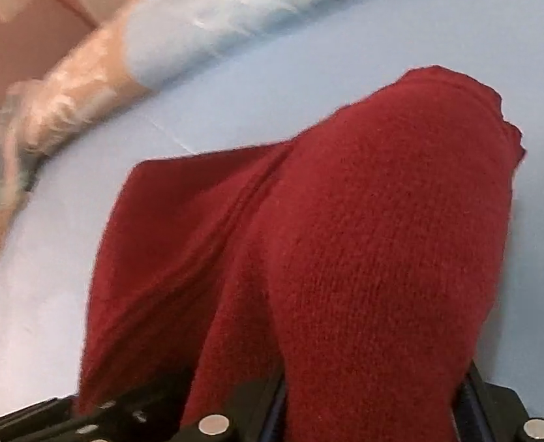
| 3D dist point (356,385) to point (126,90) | 909 mm |
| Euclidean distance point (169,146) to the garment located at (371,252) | 580 mm |
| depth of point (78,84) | 896 mm |
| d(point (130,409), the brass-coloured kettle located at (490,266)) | Not in this picture |
